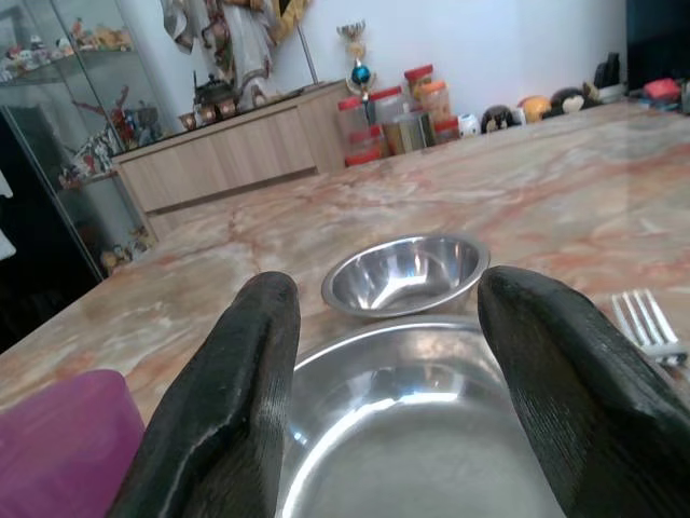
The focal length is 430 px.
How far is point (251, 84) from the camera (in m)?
1.338
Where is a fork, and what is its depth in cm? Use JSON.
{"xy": [646, 322], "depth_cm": 26.1}
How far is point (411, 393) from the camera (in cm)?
24.8
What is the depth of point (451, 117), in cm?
137.7
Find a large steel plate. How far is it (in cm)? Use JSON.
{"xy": [431, 420], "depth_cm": 23.7}
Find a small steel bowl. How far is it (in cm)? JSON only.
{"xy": [406, 272], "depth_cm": 36.1}
